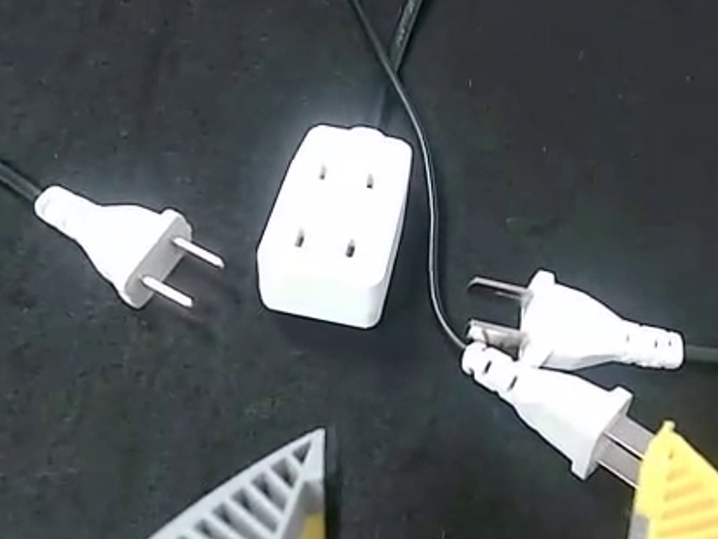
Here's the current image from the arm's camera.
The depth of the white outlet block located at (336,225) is 18 cm.
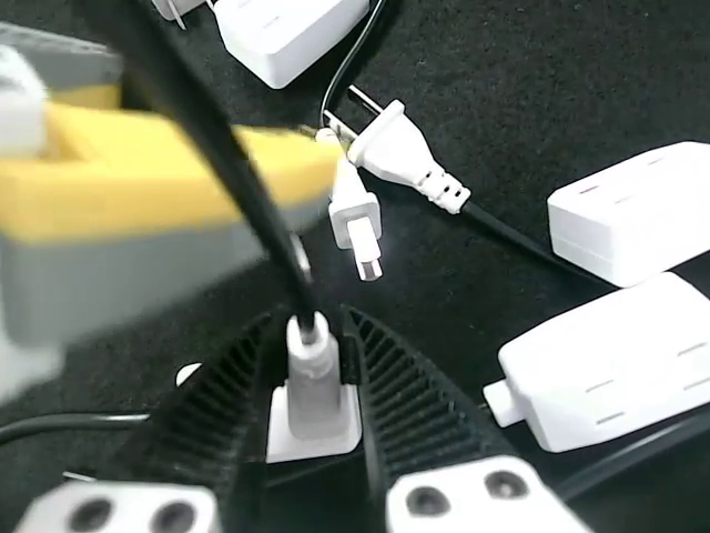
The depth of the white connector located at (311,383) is 12 cm.
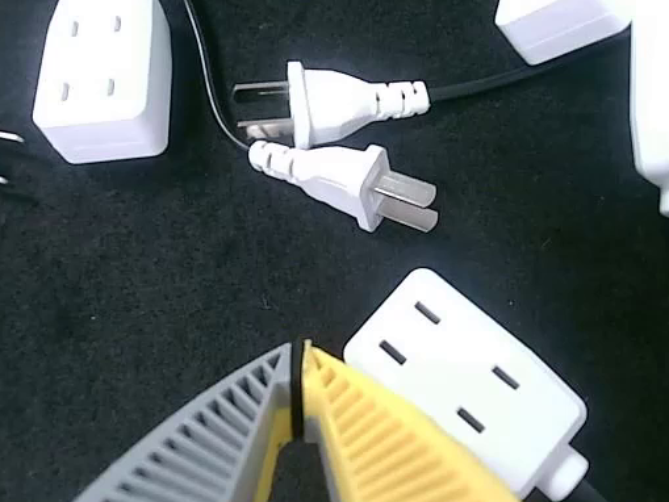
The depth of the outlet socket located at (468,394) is 13 cm.
